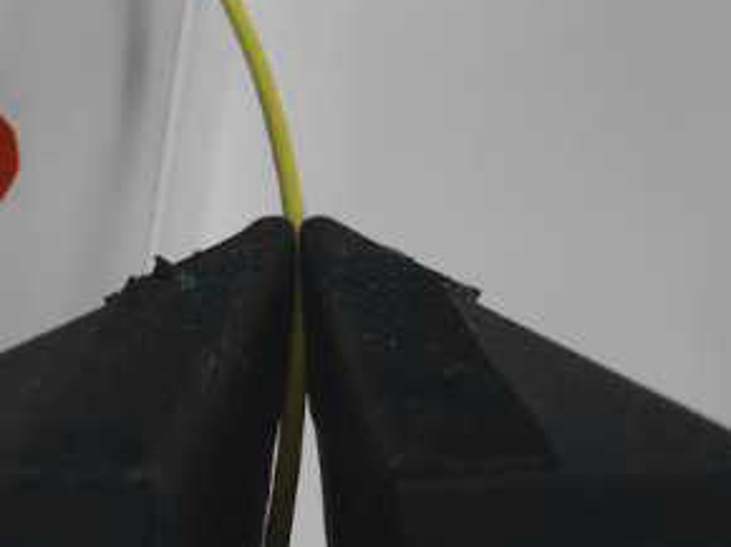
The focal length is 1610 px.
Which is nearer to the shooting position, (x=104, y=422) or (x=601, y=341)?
(x=104, y=422)

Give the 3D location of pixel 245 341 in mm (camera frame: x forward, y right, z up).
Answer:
(124, -9, -5)

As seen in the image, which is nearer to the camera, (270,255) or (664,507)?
(664,507)

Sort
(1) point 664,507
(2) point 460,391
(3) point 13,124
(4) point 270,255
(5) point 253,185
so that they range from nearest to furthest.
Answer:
(1) point 664,507
(2) point 460,391
(4) point 270,255
(3) point 13,124
(5) point 253,185

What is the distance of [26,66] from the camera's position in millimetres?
190

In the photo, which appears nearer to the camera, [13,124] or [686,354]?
[13,124]

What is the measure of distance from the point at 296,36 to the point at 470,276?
0.133 feet

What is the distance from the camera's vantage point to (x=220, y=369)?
0.106 metres

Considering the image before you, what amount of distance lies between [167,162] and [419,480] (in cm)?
12.3

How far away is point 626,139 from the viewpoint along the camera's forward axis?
219 millimetres

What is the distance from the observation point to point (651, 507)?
7.6 cm

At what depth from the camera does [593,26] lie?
0.708 ft

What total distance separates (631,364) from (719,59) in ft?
0.143

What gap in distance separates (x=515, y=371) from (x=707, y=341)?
130 millimetres

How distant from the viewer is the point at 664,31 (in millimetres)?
217

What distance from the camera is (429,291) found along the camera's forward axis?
127mm

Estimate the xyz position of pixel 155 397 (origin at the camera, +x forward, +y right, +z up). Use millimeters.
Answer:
(93, -12, -7)

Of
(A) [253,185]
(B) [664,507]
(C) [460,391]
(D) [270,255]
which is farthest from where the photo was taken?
(A) [253,185]

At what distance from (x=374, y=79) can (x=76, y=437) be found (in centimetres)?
13.6

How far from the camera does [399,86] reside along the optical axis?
0.215 metres

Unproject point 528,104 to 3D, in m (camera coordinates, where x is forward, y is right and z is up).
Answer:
(0.217, 0.022, 0.023)

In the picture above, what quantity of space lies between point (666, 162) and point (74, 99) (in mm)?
82

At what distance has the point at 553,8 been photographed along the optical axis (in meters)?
0.215
